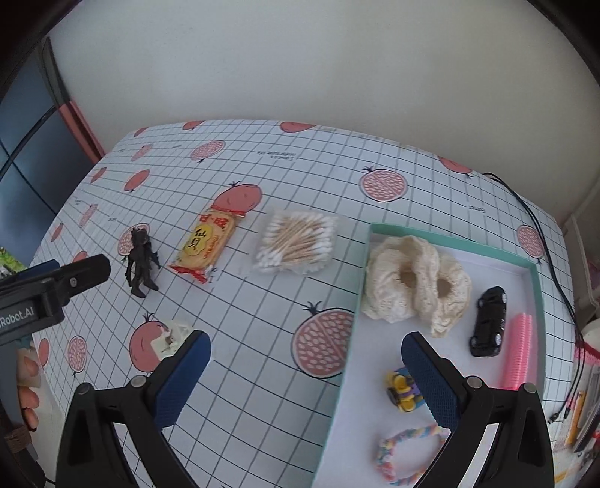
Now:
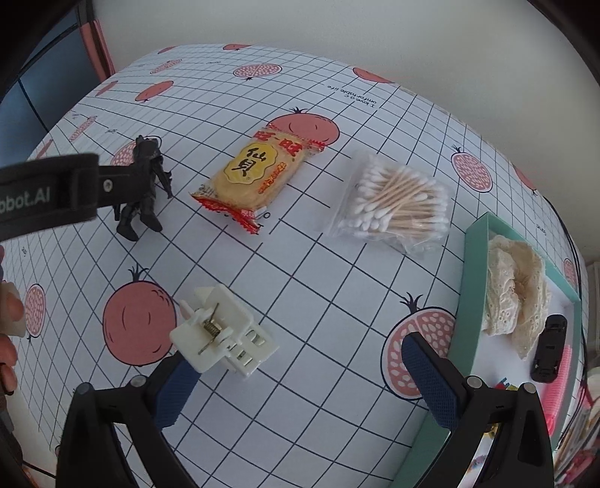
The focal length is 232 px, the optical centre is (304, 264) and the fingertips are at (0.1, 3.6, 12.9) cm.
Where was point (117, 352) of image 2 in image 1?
[140, 366]
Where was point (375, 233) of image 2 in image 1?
[273, 267]
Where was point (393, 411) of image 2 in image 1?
[307, 387]
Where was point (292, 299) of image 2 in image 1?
[232, 318]
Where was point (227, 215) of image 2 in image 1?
[190, 275]
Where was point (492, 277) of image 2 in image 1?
[369, 276]
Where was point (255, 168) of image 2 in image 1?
[200, 243]
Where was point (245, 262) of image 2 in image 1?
[205, 301]
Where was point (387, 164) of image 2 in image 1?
[287, 213]
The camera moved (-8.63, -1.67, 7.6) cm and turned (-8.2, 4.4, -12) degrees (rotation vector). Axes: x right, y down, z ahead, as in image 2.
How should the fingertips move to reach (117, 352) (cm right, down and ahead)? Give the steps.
In image 1: (140, 366)
Lens distortion: significant, but it mostly cancels in the depth
Without the rotation = (140, 366) rotated by (8.2, -4.4, 12) degrees = (105, 296)
Disparity in y = 296 - 352 = -56 px
Pixels from centre = 296 - 264 = 32 px
Depth = (focal length × move down - pixels from centre × move ahead) / disparity = (232 × (-1.67) - 32 × 7.6) / (-56) = (-387.44 - 243.2) / (-56) = -630.64 / (-56) = 11.3 cm
Right of the camera ≈ -12.9 cm
Down from the camera ≈ 6.1 cm
Offset = (right, down, depth) - fingertips = (-12.9, 6.1, 11.3) - (0.1, 3.6, 12.9) = (-13.0, 2.5, -1.6) cm
Between the fingers? no
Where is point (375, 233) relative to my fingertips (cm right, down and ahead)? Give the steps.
In image 1: (273, 267)
Lens distortion: small
Without the rotation = (273, 267) rotated by (8.2, -4.4, 12) degrees = (258, 225)
Disparity in x = 258 - 375 = -117 px
Pixels from centre = 258 - 304 = -46 px
Depth = (focal length × move right - pixels from centre × move ahead) / disparity = (232 × (-8.63) - (-46) × 7.6) / (-117) = (-2002.16 - (-349.6)) / (-117) = -1652.56 / (-117) = 14.1 cm
Right of the camera ≈ 4.5 cm
Down from the camera ≈ -2.0 cm
Offset = (right, down, depth) - fingertips = (4.5, -2.0, 14.1) - (0.1, 3.6, 12.9) = (4.4, -5.6, 1.2) cm
Between the fingers? no
